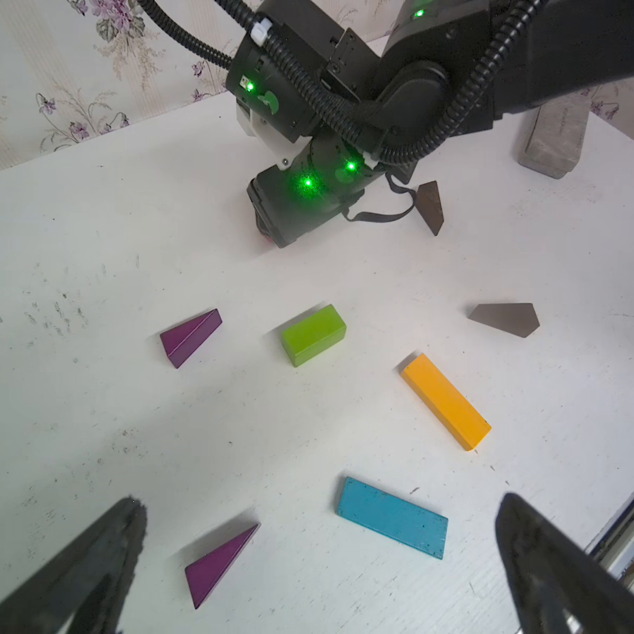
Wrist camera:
> From this vantage point, how far off is the purple wedge located at (219,560)? Measure in m. Roughly is fine.
0.27 m.
> How far sideways must you move the gripper to be aligned with the purple wedge located at (219,560)? Measure in m. Roughly is fine.
0.08 m left.
> Q: Based on the wrist camera image, which vertical direction must the end effector shift to point directly at the purple wedge located at (219,560)?
Down.
> Distance the end effector must still advance to draw even with the brown wedge located at (430,210)? Measure in m. Roughly is fine.
0.40 m.
> In the left-right direction, how far is the brown wedge located at (430,210) from the fingers? Measure in m. Roughly is fine.
0.14 m right.
